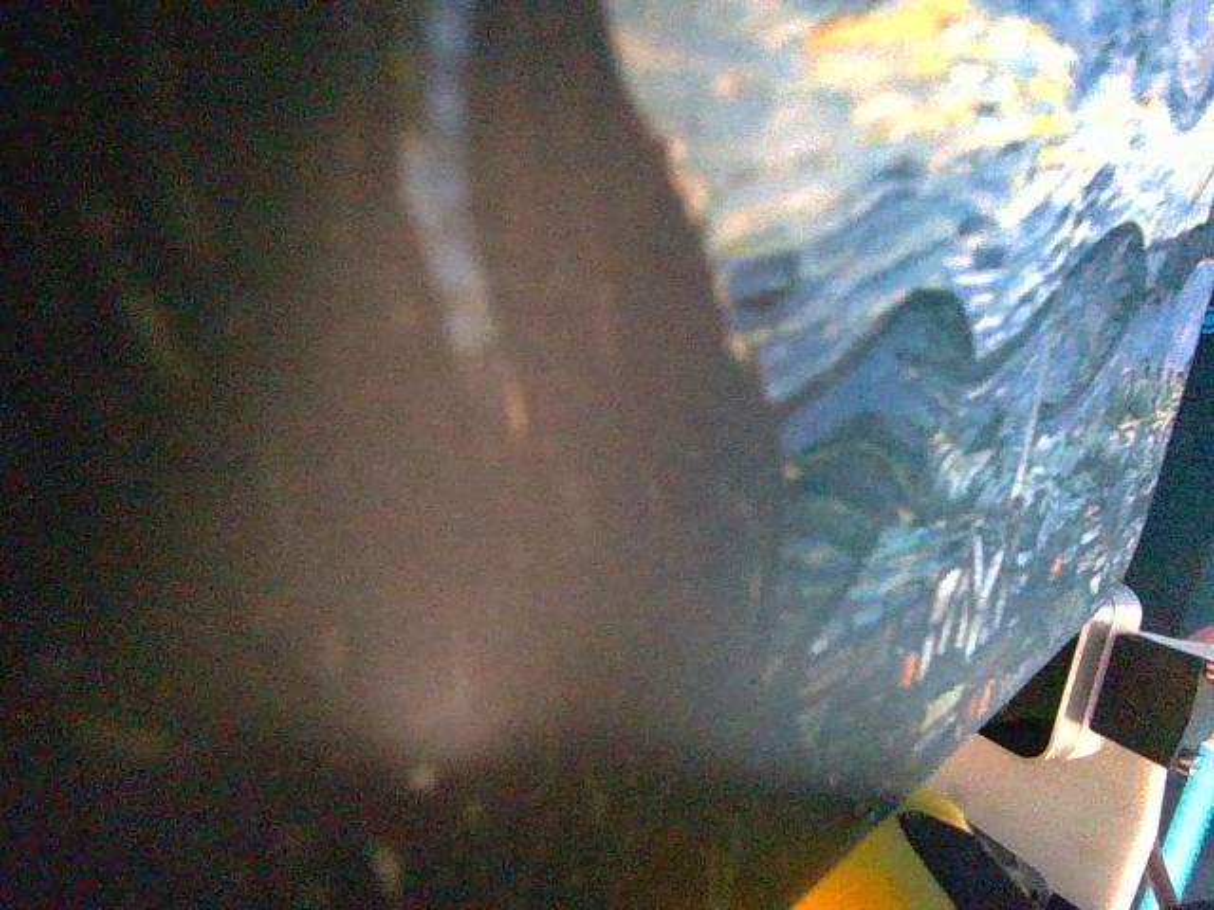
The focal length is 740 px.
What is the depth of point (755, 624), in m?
0.054
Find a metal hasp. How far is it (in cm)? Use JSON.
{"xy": [1158, 692], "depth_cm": 15.2}
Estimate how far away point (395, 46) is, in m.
0.032
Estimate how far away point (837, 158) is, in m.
0.047
